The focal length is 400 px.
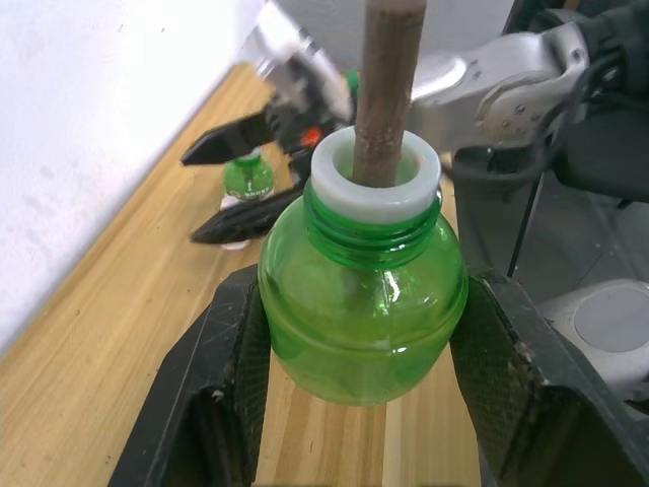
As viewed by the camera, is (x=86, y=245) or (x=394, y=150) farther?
(x=86, y=245)

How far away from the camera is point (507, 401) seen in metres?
0.065

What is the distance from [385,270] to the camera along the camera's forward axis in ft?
0.222

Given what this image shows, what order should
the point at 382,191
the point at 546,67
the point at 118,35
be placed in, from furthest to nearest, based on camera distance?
the point at 118,35 > the point at 546,67 > the point at 382,191

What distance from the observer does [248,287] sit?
0.258 feet

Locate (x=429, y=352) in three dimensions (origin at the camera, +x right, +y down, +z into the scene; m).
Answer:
(0.020, 0.021, 0.076)

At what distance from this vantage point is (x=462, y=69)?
0.238 metres

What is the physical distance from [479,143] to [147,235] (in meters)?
0.259

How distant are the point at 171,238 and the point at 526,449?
0.306 meters

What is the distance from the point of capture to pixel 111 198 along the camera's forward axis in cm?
33.6

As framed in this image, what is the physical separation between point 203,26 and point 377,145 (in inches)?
18.60

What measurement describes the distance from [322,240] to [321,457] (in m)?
0.187

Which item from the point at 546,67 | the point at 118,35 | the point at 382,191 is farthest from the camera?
the point at 118,35

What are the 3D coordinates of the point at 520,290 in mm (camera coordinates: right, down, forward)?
(36, 8, 72)

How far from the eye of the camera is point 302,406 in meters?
0.234

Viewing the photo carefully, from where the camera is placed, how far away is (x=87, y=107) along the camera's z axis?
28.7cm

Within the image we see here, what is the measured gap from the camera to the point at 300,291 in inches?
2.81

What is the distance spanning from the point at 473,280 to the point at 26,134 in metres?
0.274

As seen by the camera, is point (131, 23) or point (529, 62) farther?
point (131, 23)

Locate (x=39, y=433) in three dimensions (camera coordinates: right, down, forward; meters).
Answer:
(-0.152, 0.102, 0.215)

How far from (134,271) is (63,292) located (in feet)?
0.157

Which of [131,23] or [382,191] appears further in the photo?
[131,23]

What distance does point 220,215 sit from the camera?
0.241 m
